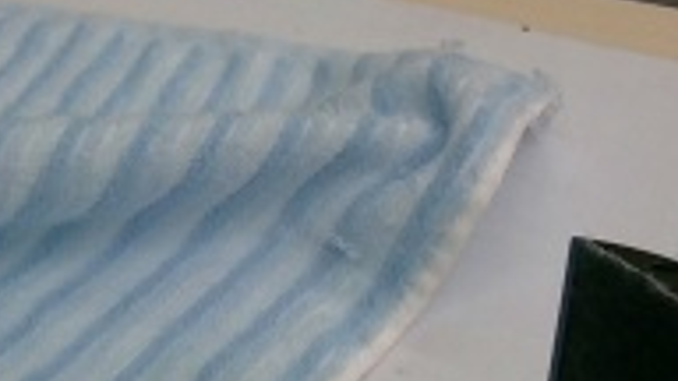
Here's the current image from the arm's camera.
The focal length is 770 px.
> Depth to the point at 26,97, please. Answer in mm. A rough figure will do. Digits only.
292
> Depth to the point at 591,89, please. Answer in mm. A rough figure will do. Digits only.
309
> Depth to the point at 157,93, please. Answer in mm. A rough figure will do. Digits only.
296
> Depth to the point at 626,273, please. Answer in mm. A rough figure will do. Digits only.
92
